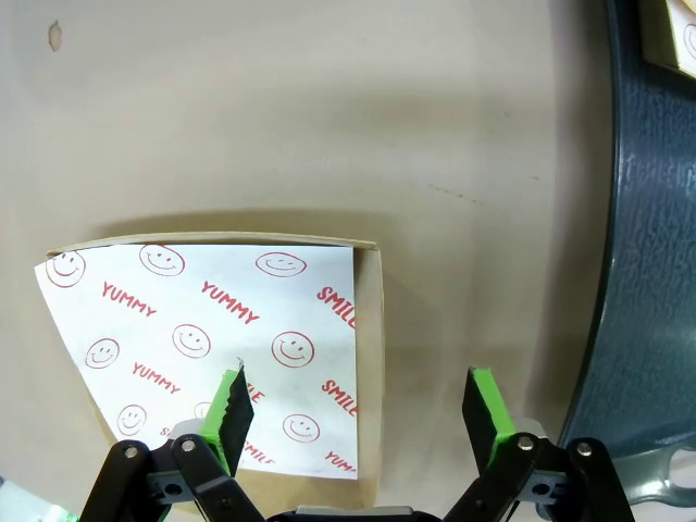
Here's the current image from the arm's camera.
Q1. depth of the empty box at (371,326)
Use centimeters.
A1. Estimated at 15.5 centimeters.

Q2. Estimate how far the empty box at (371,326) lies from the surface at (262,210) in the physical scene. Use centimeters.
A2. They're about 6.2 centimeters apart.

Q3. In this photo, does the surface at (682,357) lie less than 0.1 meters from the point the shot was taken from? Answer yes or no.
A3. no

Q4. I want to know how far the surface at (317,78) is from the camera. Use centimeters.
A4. Somewhere near 12.7 centimeters.

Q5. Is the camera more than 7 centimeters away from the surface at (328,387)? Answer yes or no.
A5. yes

